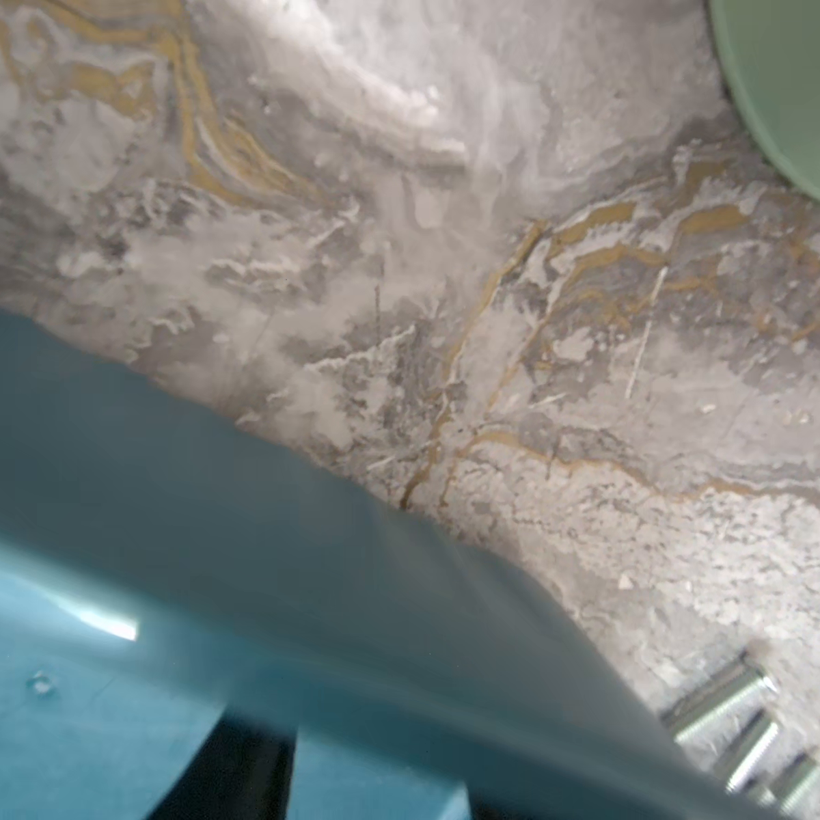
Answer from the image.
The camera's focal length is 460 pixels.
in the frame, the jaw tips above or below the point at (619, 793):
above
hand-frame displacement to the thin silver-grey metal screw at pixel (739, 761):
right: 10.3cm, down: 5.8cm, forward: 1.5cm
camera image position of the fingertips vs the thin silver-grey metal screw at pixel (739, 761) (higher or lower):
higher
